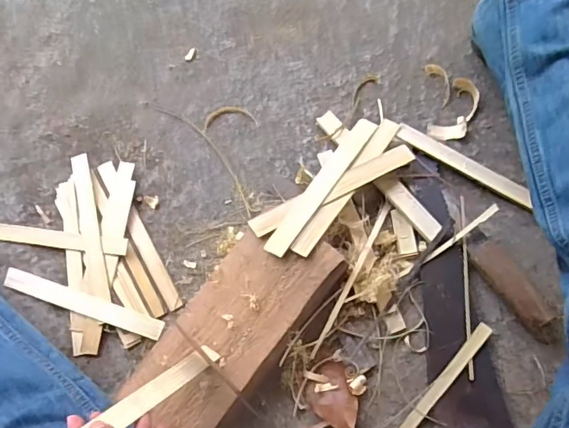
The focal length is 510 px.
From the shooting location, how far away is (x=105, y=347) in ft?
2.109

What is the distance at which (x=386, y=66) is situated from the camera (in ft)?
2.403

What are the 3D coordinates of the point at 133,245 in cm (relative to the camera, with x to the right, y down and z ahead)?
(-19.4, 4.2, 67.5)

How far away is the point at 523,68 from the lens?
60.4cm

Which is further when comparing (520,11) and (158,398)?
(520,11)

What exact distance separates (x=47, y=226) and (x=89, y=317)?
5.57 inches

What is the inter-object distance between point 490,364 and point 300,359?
22.6 cm

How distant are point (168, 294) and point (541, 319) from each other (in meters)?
0.453

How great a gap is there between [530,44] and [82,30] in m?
0.609

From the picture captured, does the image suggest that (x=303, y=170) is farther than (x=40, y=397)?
Yes

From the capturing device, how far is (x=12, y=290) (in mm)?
679

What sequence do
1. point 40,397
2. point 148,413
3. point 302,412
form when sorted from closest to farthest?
point 148,413
point 40,397
point 302,412

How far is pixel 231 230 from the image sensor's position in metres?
0.670

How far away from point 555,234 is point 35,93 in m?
0.699

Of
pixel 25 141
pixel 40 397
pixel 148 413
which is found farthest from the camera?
pixel 25 141

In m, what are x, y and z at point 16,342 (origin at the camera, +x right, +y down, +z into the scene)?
(-0.301, 0.146, 0.581)

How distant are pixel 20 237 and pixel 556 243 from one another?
2.124ft

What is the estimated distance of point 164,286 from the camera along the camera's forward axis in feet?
2.163

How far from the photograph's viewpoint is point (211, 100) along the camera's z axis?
74.2cm

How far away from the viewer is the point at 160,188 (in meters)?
0.705

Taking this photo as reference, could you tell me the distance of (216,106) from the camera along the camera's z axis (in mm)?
738

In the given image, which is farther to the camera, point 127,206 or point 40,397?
point 127,206

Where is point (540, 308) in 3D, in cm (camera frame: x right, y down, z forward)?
(29.9, 11.1, 57.8)
